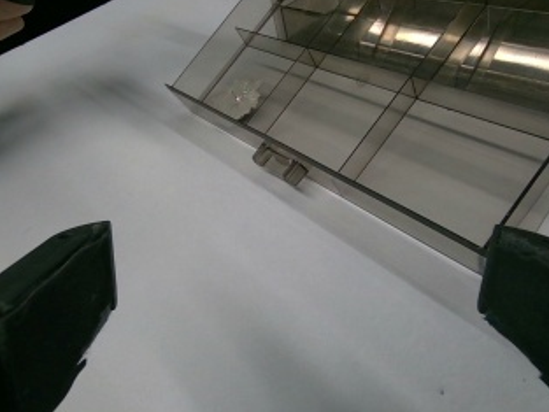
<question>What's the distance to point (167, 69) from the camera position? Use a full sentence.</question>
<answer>From where the picture was taken, point (167, 69) is about 34.0 cm away.</answer>
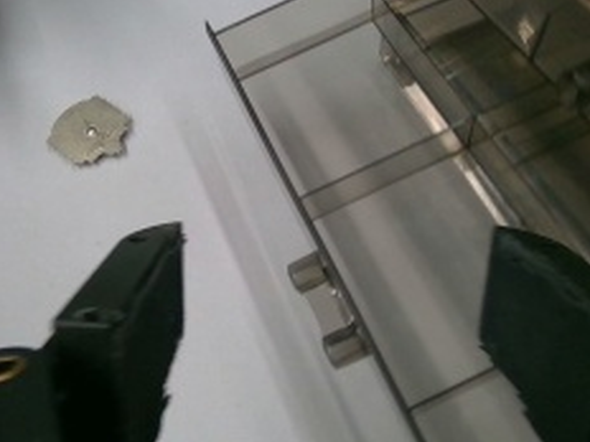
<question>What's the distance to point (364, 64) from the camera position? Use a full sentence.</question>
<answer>From where the picture was taken, point (364, 64) is about 26.5 cm away.</answer>
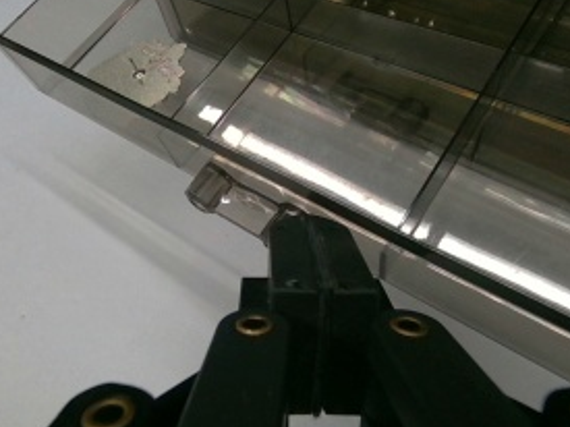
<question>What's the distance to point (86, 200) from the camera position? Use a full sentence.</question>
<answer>From where the picture was taken, point (86, 200) is about 18.4 cm away.</answer>
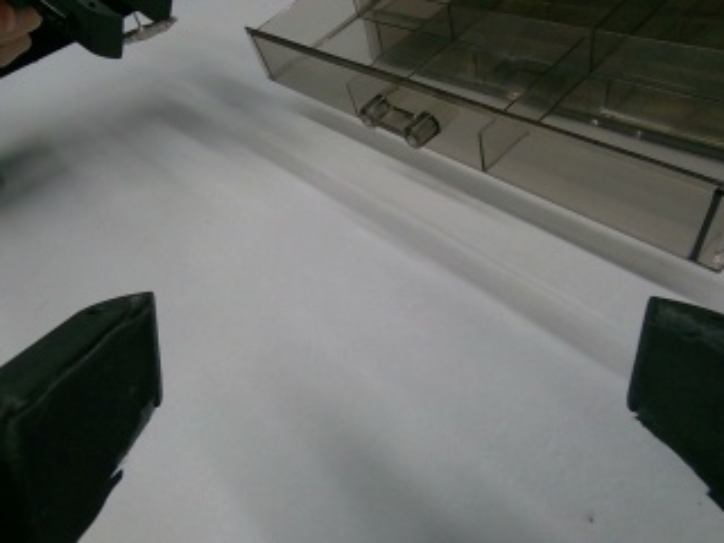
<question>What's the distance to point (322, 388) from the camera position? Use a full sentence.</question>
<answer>From where the picture was taken, point (322, 388) is about 17.2 cm away.</answer>
